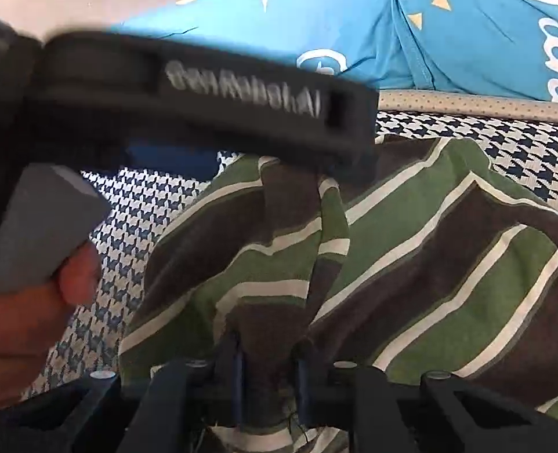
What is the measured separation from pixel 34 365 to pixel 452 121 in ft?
1.26

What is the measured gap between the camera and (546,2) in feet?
1.01

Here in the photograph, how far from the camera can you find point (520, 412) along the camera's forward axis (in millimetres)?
68

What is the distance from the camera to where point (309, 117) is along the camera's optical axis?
9.4 cm

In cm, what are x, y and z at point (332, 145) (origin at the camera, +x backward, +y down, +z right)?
(-9.6, -1.8, 1.2)

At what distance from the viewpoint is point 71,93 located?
8.4cm

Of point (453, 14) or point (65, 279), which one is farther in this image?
point (453, 14)

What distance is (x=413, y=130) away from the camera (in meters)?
0.39

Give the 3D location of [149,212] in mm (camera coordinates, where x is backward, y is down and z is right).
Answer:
(-436, -15, -134)

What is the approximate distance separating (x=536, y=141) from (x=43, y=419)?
37.6 cm

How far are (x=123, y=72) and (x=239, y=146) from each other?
0.03 m

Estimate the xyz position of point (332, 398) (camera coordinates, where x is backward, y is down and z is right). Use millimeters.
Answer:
(-86, 36, 12)

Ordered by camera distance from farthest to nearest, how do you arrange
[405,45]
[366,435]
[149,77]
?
[405,45], [149,77], [366,435]

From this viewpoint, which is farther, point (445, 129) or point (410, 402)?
point (445, 129)

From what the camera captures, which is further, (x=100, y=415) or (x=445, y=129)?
(x=445, y=129)

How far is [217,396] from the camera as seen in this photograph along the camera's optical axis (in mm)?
86

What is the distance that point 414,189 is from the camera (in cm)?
21.1

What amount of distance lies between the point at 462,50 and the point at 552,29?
9.9 cm

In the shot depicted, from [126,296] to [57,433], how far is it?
29.1 centimetres

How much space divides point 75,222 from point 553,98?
16.23 inches

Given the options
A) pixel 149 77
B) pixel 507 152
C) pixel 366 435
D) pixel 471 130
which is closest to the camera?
pixel 366 435

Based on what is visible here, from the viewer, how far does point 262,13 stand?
52.1cm

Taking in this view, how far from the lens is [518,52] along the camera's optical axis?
0.35 meters
